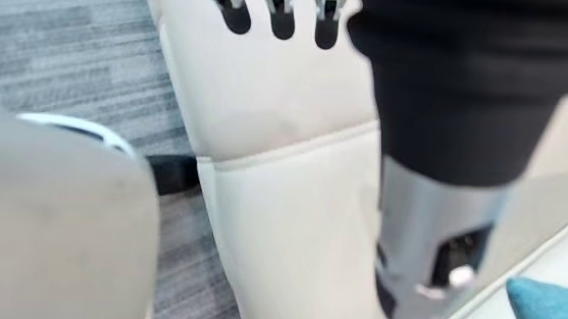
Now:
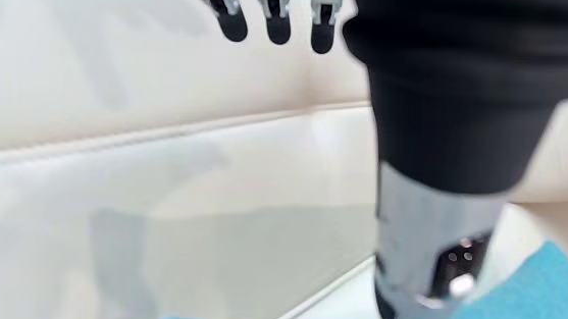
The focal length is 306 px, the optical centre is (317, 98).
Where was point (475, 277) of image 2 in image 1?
on the gripper
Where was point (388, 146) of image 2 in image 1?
on the gripper
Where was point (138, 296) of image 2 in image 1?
hidden
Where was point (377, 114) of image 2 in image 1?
on the gripper
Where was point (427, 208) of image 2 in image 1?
on the gripper
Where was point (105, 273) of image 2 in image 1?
hidden
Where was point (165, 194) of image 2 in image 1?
hidden
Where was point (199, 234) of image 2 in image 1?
hidden
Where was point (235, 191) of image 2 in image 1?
hidden
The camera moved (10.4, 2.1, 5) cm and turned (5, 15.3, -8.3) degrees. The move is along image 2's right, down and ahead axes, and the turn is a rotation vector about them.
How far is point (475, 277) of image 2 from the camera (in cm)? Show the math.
Match in image 1: it moves with the camera, so can't triangulate
Depth by eye: about 8.7 cm
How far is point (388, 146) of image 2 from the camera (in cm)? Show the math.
Match in image 1: it moves with the camera, so can't triangulate
Depth by eye: about 7.1 cm
